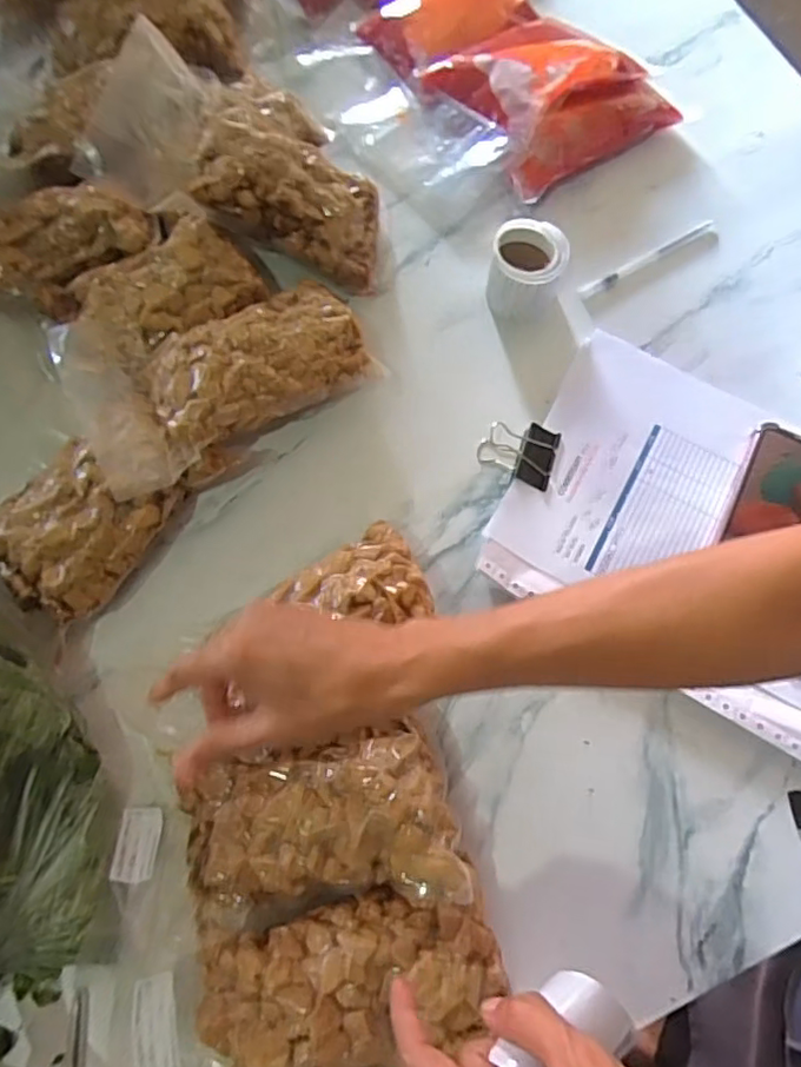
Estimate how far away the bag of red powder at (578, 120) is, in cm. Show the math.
Endpoints: (518, 194), (676, 108)
Actual span: about 16.6 cm
Apparent span = sqrt((676 - 518)^2 + (194 - 108)^2) = 180 px
Focal length: about 670 px
Distance = focal length * actual span / apparent span = 670 * 16.6 / 180 = 61.8 cm
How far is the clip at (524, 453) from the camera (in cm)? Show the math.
Endpoints: (479, 443), (551, 476)
Actual span: about 6.1 cm
Apparent span = sqrt((551 - 479)^2 + (476 - 443)^2) = 79 px
Distance = focal length * actual span / apparent span = 670 * 6.1 / 79 = 51.7 cm
